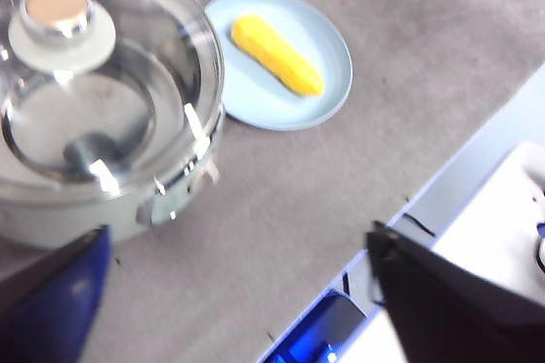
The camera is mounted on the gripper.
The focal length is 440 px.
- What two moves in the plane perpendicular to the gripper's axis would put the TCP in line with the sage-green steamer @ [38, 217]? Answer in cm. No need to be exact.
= 14 to the left, 8 down
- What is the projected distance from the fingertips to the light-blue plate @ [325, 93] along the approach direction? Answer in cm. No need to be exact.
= 41
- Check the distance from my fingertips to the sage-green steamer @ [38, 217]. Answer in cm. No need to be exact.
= 23
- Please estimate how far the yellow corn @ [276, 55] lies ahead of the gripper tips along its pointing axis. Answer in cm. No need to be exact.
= 41
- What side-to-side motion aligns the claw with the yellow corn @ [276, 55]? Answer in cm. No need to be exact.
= 4 to the right
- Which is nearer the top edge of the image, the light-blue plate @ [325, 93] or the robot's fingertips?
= the light-blue plate @ [325, 93]
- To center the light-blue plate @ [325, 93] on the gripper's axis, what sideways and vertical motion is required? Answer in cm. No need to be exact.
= 10 to the right, 5 down
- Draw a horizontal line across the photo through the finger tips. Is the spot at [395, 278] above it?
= no
